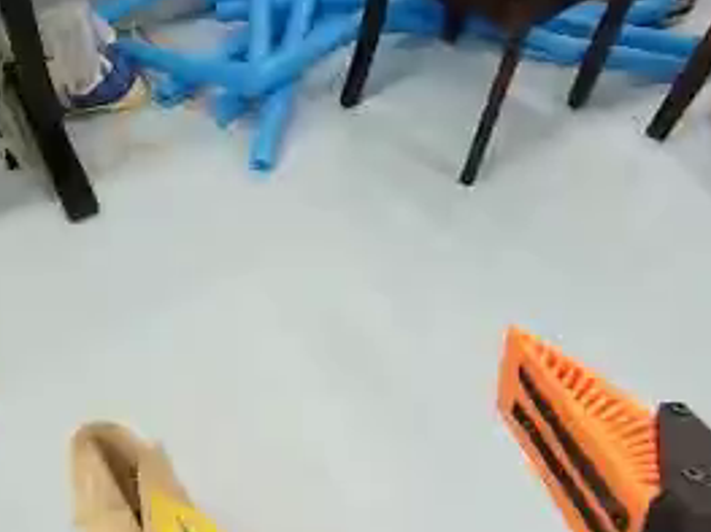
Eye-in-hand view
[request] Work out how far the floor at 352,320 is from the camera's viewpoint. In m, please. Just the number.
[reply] 1.20
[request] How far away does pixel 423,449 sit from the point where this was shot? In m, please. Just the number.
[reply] 1.07
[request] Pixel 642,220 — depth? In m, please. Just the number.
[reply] 1.48
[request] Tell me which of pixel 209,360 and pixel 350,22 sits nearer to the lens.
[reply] pixel 209,360
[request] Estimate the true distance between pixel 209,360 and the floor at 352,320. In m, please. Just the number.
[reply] 0.27
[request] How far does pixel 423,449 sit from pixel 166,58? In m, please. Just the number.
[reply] 1.02
